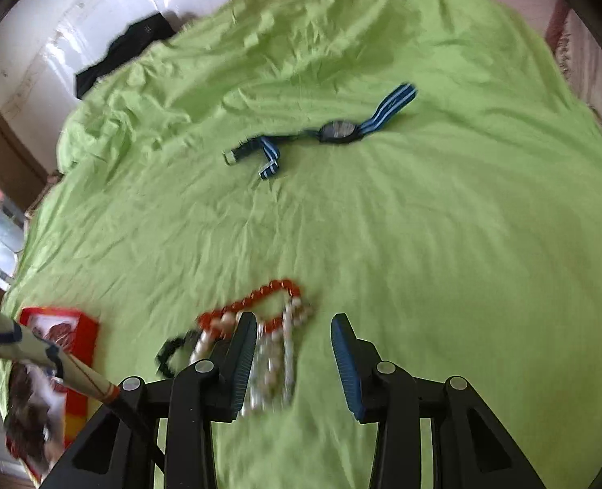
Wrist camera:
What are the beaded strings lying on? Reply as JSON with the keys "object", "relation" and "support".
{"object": "beaded strings", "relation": "on", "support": "green cloth"}

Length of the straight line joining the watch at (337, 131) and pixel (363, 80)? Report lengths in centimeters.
11 centimeters

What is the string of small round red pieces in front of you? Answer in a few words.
A string of red beads.

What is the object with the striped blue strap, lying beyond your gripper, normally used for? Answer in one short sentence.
It is normally worn on the wrist to tell the time.

